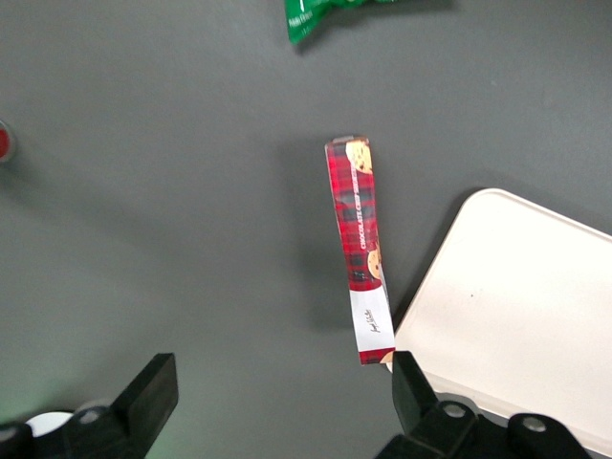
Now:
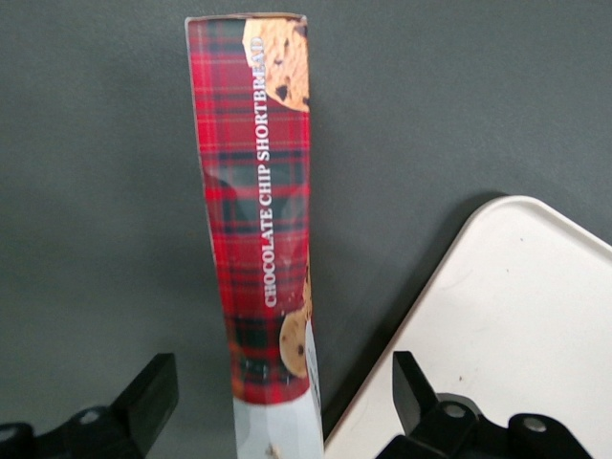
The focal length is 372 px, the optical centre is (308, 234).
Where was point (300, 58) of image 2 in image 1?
[367, 154]
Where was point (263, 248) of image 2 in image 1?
[358, 225]
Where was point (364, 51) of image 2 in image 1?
[396, 125]
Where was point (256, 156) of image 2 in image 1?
[353, 191]
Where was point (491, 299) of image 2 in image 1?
[484, 248]
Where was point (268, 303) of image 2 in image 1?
[362, 247]
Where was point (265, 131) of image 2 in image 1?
[356, 182]
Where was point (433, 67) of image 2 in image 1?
[434, 127]
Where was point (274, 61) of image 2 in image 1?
[358, 156]
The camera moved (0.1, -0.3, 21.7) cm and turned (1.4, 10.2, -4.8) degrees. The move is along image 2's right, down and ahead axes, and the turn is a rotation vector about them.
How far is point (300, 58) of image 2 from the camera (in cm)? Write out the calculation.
Match in image 1: (367, 154)
Lens distortion: small
With the camera's turn undone = (367, 154) rotated by (-1.4, -10.2, 4.8) degrees = (306, 167)
Parallax in y = 167 - 58 = 109 px
Pixels from centre = 167 - 234 = -67 px
Depth = (focal length * move down - pixels from centre * move ahead) / parallax = (372 * (-0.3) - (-67) * 21.7) / 109 = (-111.6 - (-1453.9)) / 109 = 1342.3 / 109 = 12.3 cm
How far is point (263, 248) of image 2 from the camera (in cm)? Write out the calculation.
Match in image 1: (358, 225)
Lens distortion: small
With the camera's turn undone = (358, 225) rotated by (-1.4, -10.2, 4.8) degrees = (292, 236)
Parallax in x = 292 - 263 = 29 px
Pixels from centre = 292 - 308 = -16 px
Depth = (focal length * move right - pixels from centre * move ahead) / parallax = (372 * 0.1 - (-16) * 21.7) / 29 = (37.2 - (-347.2)) / 29 = 384.4 / 29 = 13.3 cm
